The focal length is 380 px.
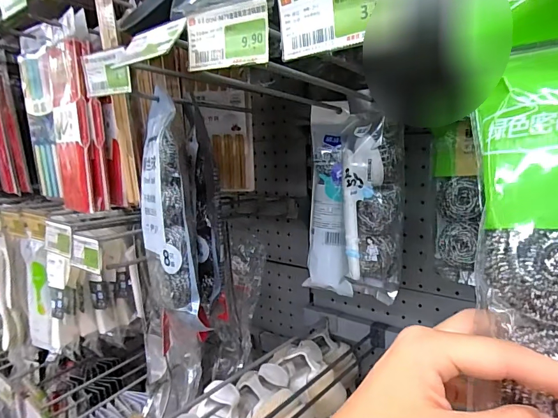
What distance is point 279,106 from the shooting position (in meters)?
0.803

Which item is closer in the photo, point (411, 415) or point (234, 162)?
point (411, 415)

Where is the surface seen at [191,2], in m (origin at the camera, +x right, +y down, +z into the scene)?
(-0.065, -0.153, 0.282)

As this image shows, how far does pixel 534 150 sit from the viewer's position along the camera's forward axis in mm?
166

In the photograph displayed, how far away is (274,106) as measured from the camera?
80.5 centimetres

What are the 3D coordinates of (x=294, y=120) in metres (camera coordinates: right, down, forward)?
(0.032, -0.184, 0.784)

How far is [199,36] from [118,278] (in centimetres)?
59.8

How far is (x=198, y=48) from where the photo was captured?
29.4 centimetres

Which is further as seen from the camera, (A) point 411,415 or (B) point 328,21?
(B) point 328,21

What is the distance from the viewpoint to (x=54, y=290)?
26.77 inches

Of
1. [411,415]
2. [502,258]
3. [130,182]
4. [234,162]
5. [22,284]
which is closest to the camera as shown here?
[411,415]

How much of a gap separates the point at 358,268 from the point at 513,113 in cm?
34.9

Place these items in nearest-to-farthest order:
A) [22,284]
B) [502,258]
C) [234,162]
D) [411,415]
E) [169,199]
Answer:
[411,415] < [502,258] < [169,199] < [234,162] < [22,284]

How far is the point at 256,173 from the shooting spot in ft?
2.810

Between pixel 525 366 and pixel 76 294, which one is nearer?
pixel 525 366

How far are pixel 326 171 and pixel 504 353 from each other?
1.363 ft

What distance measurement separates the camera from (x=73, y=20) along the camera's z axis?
0.513 m

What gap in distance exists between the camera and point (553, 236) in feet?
0.523

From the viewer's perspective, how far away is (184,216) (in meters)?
0.409

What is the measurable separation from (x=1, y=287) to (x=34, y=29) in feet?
1.692

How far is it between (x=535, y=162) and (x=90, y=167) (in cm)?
55.3

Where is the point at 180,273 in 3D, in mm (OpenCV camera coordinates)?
(-109, 72, 422)

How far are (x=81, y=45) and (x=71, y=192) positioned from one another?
0.220 meters
